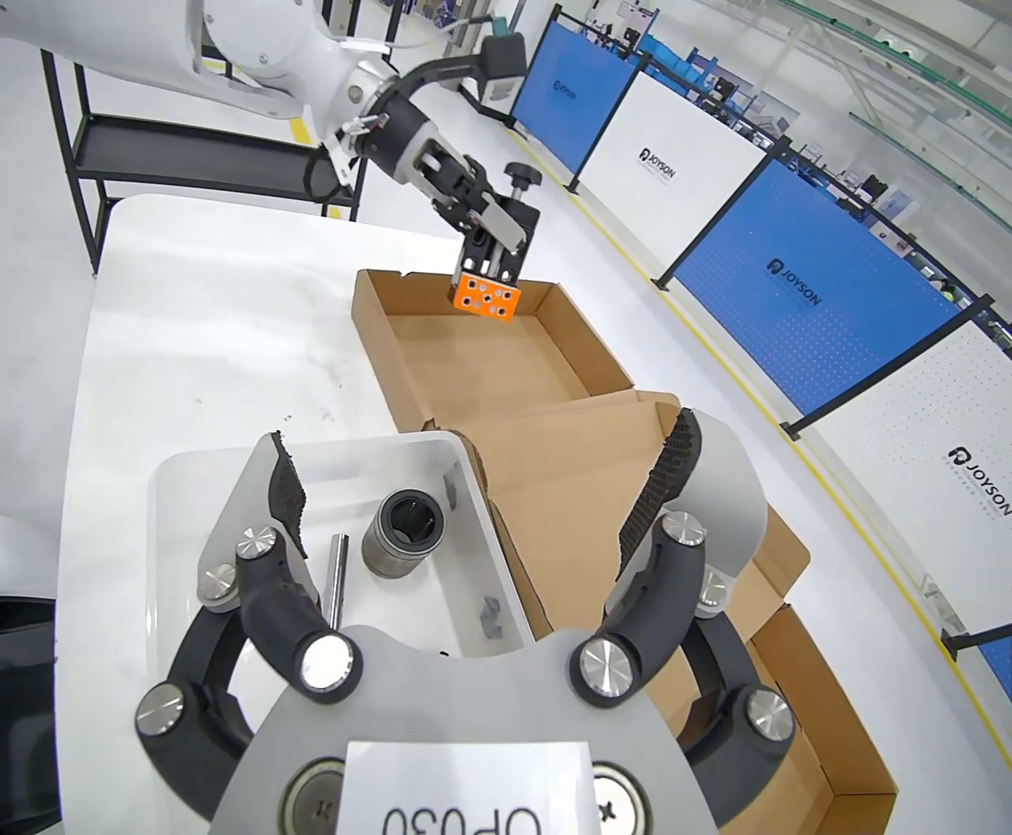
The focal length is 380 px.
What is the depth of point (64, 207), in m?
1.333
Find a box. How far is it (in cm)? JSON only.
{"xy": [568, 466], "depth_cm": 39.4}
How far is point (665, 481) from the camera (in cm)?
9.4
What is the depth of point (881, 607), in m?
1.802
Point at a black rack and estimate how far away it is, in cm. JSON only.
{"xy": [190, 157], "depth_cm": 105.5}
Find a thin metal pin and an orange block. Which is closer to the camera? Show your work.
Thin metal pin: at (337, 578), depth ≈ 29.7 cm
Orange block: at (489, 297), depth ≈ 35.5 cm
Comparison: 29.7 < 35.5
Answer: thin metal pin
